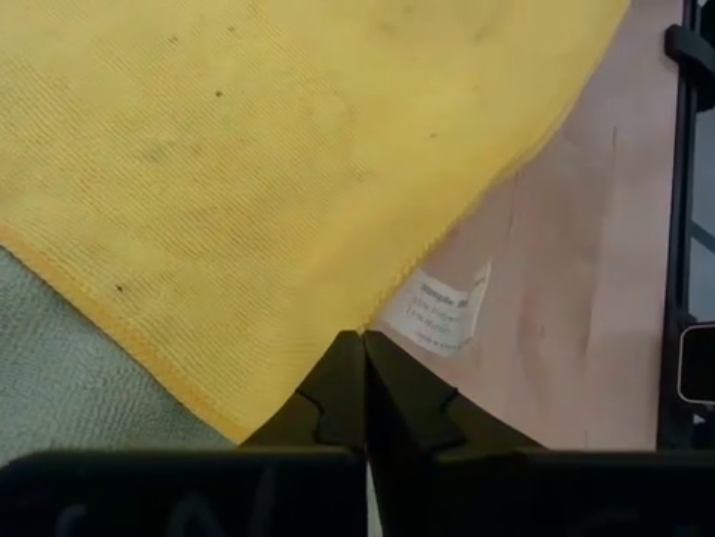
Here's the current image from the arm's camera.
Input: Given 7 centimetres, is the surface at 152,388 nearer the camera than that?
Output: No.
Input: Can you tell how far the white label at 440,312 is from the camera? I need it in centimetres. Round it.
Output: It's roughly 21 centimetres from the lens.
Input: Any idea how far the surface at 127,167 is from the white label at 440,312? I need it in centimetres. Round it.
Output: Looks like 14 centimetres.
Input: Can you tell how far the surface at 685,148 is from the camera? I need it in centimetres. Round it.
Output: Looks like 34 centimetres.
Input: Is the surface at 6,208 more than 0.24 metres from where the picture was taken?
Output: No.
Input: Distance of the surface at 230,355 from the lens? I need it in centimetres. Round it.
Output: 16 centimetres.
